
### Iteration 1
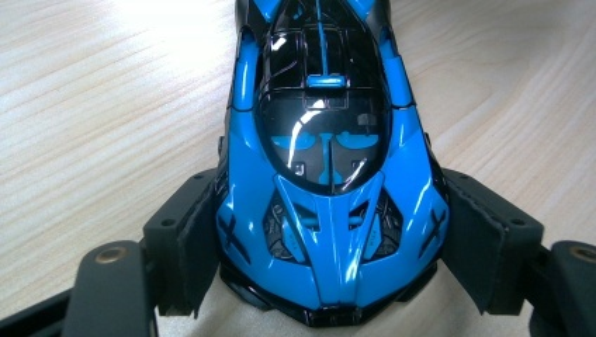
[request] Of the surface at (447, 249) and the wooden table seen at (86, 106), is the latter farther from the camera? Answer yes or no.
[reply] yes
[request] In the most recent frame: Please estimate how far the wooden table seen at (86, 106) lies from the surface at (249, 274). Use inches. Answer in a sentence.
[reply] The vector from the wooden table seen at (86, 106) to the surface at (249, 274) has a length of 5 in.

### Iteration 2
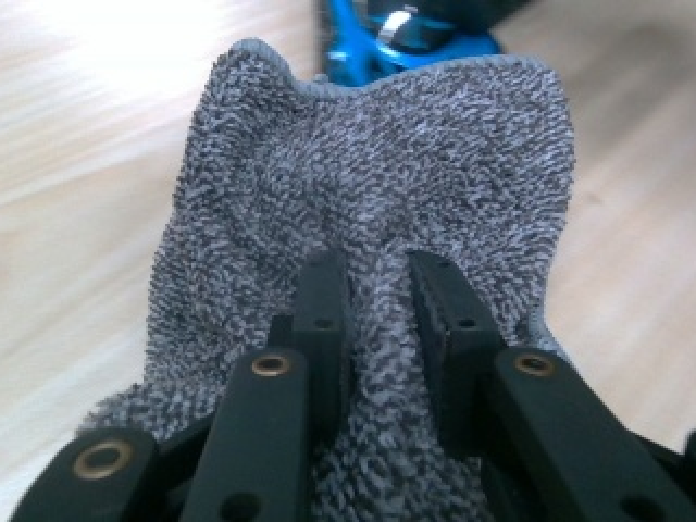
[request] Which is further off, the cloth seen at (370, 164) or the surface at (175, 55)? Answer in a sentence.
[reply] Between the cloth seen at (370, 164) and the surface at (175, 55), the object deeper in the scene is the surface at (175, 55).

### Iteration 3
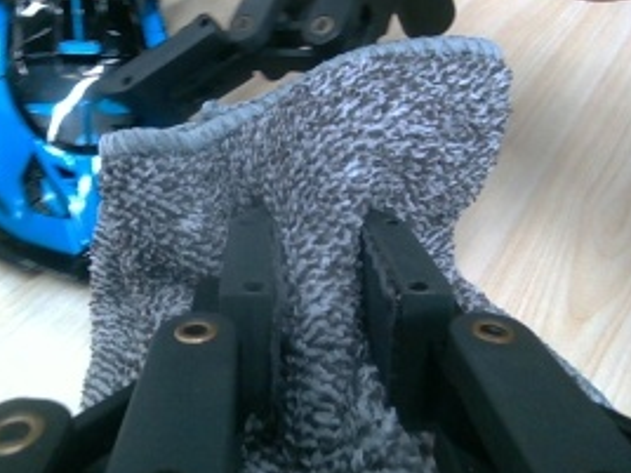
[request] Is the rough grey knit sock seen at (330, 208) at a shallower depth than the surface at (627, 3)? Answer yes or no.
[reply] yes
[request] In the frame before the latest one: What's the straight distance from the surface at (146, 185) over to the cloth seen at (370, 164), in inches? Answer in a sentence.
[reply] distance from the surface at (146, 185) to the cloth seen at (370, 164) is roughly 4 in

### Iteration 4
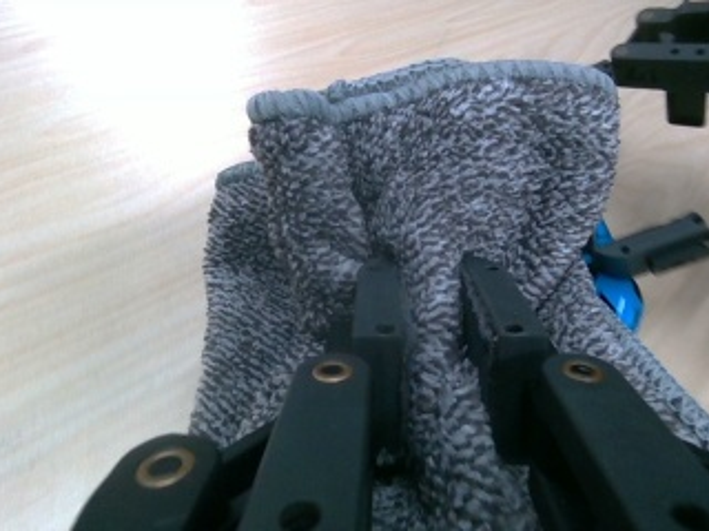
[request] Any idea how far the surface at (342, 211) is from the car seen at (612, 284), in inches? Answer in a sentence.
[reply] As the crow flies, the surface at (342, 211) to the car seen at (612, 284) is 6 in.
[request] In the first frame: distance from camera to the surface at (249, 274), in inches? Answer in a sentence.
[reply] Judging by eye, the surface at (249, 274) is 3 in from the camera.
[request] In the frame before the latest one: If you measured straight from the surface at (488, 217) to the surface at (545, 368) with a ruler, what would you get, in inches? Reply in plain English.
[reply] Straight-line distance, the surface at (488, 217) to the surface at (545, 368): 6 in.
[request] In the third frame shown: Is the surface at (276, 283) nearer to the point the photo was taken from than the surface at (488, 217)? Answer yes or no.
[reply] yes
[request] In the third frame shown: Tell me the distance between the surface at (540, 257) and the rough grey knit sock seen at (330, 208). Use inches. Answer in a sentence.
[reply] The rough grey knit sock seen at (330, 208) lies at a distance from the surface at (540, 257) of about 6 in.
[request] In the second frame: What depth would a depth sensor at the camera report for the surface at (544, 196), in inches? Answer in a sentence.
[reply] From where the picture was taken, the surface at (544, 196) is about 4 in away.
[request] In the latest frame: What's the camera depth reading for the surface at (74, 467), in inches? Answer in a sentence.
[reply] Judging by eye, the surface at (74, 467) is 6 in from the camera.
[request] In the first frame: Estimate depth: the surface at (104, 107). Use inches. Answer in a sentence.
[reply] The range from the camera to the surface at (104, 107) is 5 in.
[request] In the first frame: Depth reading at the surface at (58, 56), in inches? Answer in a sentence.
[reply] The depth at the surface at (58, 56) is 6 in.
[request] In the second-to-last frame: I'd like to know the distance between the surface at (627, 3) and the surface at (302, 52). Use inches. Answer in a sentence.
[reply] The direct distance between the surface at (627, 3) and the surface at (302, 52) works out to 12 in.
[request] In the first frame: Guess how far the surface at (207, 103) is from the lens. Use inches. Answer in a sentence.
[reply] The distance from the camera to the surface at (207, 103) comes out to 5 in.
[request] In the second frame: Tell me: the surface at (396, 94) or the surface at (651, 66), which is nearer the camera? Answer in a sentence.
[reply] Looking at the surface at (396, 94) and the surface at (651, 66), what sits nearer the lens is the surface at (396, 94).
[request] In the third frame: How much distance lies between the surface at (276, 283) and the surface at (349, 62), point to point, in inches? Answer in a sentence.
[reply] Between the surface at (276, 283) and the surface at (349, 62), the distance is 2 in.
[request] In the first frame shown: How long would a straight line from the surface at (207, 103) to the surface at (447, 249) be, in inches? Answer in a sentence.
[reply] Measured point to point, the surface at (207, 103) and the surface at (447, 249) are 4 in apart.
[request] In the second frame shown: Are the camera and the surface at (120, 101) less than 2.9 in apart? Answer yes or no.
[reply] no
